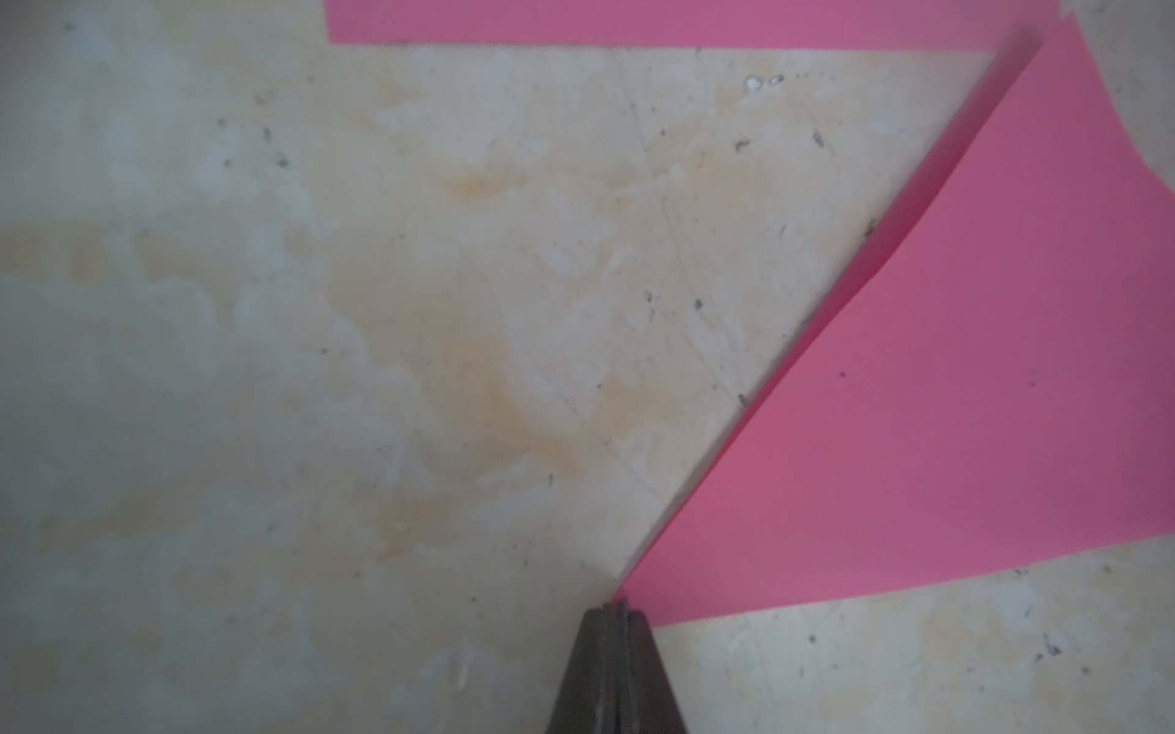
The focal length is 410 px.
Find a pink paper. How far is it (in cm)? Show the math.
Pixel: (736, 24)
Endpoints: (327, 24), (1054, 24)
Size in pixels = 1054 − 327 = 727 px
True size ≈ 18.1 cm
Depth = focal length × true size / size in pixels = 410 × 18.1 / 727 = 10.2 cm
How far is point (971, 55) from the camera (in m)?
0.107
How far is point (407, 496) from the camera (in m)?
0.088
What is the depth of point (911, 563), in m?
0.104
